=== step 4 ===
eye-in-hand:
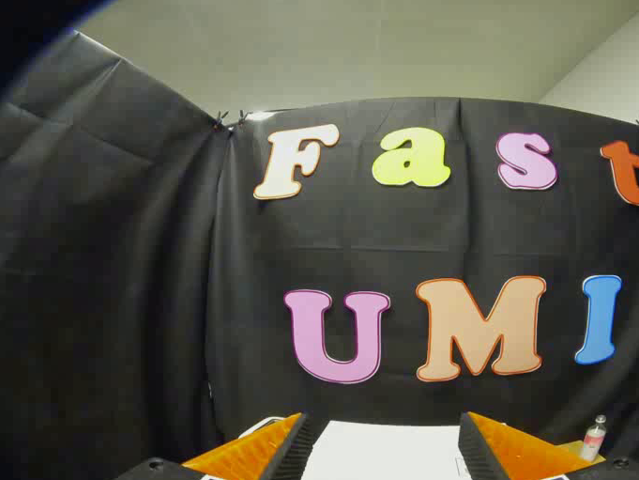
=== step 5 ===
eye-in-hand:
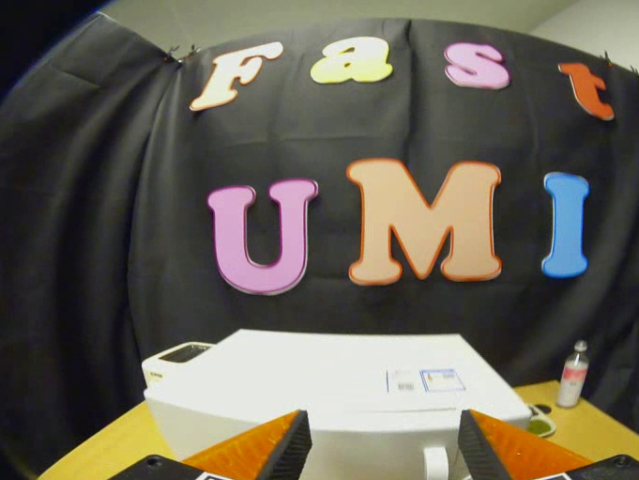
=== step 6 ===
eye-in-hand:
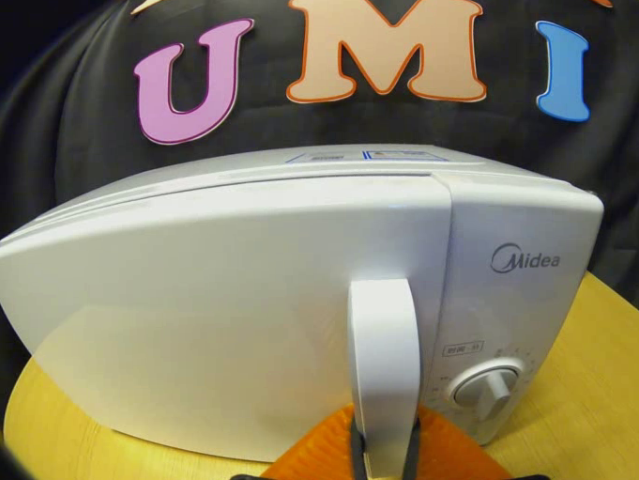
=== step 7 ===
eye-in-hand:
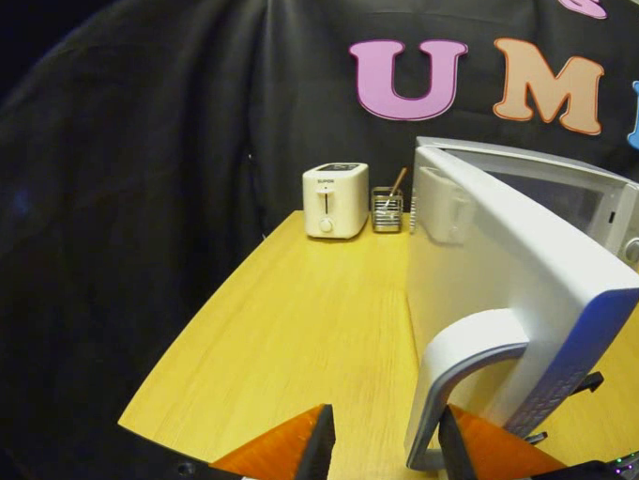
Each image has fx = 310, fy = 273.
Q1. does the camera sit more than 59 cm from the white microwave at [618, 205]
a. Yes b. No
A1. b

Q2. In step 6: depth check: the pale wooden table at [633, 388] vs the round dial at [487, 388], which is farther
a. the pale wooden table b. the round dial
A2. a

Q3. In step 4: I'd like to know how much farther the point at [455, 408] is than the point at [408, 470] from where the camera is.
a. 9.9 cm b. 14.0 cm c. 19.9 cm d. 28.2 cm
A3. d

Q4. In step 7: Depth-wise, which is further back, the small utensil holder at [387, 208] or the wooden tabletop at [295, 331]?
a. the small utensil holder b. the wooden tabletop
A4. a

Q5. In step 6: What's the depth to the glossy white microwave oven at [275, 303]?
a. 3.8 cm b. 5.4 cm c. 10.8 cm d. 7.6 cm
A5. c

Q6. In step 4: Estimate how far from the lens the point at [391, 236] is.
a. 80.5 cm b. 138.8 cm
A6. a

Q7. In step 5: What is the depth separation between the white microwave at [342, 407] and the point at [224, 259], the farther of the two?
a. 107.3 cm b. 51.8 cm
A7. b

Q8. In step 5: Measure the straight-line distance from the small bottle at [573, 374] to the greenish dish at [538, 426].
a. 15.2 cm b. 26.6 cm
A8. a

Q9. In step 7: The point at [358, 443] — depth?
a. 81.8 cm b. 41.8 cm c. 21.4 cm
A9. c

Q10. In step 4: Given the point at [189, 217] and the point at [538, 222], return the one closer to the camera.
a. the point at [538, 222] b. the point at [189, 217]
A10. a

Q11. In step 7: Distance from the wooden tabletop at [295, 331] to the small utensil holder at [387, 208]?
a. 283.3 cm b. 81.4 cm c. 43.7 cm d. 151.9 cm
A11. c

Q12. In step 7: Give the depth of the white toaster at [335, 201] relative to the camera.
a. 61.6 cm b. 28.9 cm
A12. a

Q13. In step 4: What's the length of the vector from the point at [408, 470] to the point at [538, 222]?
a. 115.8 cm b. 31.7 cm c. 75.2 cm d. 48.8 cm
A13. c

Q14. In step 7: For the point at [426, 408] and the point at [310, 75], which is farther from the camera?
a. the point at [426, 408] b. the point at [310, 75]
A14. b

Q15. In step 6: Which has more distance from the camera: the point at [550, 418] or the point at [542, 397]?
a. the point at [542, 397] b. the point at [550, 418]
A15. a

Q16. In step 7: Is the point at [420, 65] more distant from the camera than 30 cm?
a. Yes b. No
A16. a

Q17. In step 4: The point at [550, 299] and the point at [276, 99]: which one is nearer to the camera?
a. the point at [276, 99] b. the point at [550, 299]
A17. b

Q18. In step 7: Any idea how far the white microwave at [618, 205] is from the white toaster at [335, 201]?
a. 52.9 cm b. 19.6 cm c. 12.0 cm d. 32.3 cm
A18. a

